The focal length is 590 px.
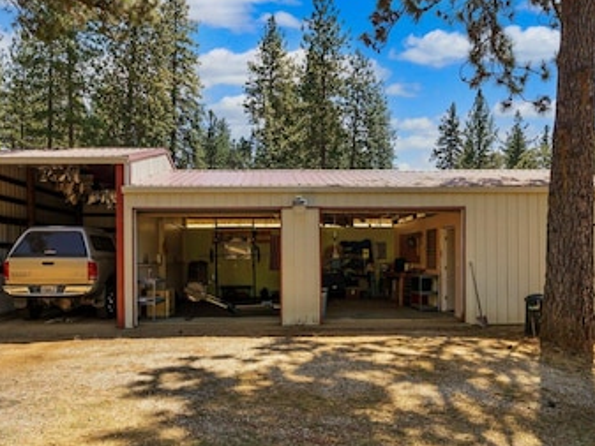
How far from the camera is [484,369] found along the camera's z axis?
7.42 m

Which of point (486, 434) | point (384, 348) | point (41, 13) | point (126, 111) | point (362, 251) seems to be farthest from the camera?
point (126, 111)

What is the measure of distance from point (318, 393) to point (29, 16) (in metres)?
11.5

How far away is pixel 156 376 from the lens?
6839mm

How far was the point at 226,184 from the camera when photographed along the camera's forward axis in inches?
483

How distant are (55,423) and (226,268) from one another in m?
13.4

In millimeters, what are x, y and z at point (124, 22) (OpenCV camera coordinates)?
(-3778, -4366, 13312)

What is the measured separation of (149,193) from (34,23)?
5.36 metres

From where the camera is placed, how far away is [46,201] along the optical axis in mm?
15494

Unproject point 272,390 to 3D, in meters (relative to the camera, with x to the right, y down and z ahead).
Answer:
(-0.27, 1.82, 6.31)

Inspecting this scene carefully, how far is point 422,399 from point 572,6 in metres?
6.22

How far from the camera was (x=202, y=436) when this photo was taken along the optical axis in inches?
188

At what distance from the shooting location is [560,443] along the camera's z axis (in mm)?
4921

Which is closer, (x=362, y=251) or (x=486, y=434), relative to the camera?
(x=486, y=434)

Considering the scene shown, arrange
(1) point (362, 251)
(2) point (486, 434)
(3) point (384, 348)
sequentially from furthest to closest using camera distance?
(1) point (362, 251) → (3) point (384, 348) → (2) point (486, 434)

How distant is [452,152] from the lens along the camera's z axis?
59.0 metres

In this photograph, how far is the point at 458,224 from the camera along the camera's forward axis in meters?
12.6

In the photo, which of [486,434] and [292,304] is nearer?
[486,434]

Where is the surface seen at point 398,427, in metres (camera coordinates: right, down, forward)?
(0.89, 1.82, 5.17)

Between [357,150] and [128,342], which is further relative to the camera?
[357,150]

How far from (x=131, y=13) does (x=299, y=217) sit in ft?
19.1

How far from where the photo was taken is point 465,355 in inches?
326

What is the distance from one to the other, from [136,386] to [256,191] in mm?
5740
